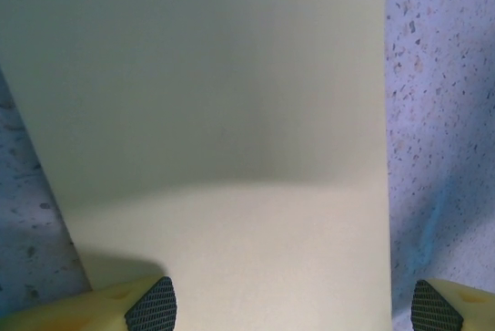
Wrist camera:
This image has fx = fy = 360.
> How far does the TCP still need to travel forward to reach the level of the sheet at (224, 129)?
1.8cm
> Give the two-axis move, ignoring depth, that centers the gripper on the sheet at (224, 129).
left 1.8cm / up 3.9cm
